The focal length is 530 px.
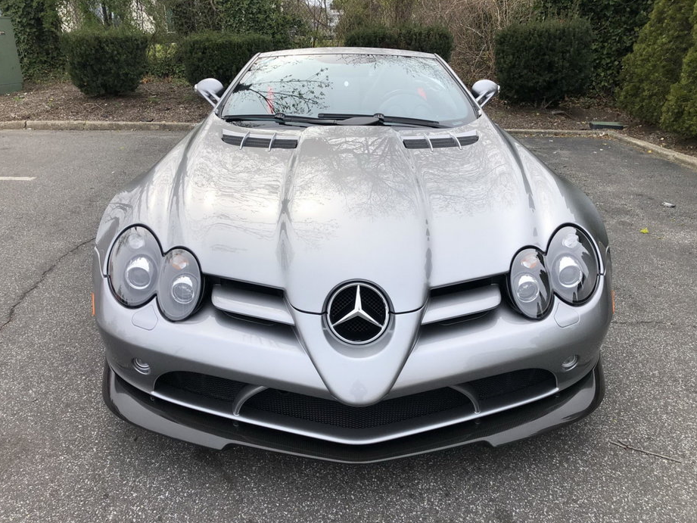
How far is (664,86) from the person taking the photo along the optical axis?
737 centimetres

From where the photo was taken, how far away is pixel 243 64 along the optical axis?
895 centimetres

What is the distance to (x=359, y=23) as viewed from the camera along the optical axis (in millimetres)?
11315

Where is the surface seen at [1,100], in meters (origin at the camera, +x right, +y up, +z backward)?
(-6.47, 3.00, -9.90)

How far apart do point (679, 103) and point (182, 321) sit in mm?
7335

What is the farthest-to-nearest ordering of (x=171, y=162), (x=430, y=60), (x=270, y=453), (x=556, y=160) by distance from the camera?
(x=556, y=160), (x=430, y=60), (x=171, y=162), (x=270, y=453)

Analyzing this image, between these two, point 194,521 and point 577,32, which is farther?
point 577,32

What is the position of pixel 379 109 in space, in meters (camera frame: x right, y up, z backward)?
(0.17, 0.86, -2.99)

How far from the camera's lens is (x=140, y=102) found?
9.61 metres

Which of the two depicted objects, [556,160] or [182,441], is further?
[556,160]

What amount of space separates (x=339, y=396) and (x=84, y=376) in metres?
1.51

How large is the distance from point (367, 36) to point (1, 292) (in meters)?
7.73

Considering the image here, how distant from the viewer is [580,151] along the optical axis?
7156 millimetres

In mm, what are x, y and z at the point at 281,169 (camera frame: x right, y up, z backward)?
(-286, 393, -2283)

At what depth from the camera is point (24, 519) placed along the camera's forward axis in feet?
5.73

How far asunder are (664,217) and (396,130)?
124 inches

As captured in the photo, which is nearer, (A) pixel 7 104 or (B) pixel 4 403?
(B) pixel 4 403

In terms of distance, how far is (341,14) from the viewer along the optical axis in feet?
38.5

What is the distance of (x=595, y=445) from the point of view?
208 cm

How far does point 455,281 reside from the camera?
175 cm

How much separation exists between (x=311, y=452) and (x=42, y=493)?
97cm

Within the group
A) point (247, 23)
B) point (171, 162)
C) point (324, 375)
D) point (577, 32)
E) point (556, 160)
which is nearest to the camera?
point (324, 375)

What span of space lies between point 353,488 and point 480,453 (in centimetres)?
51
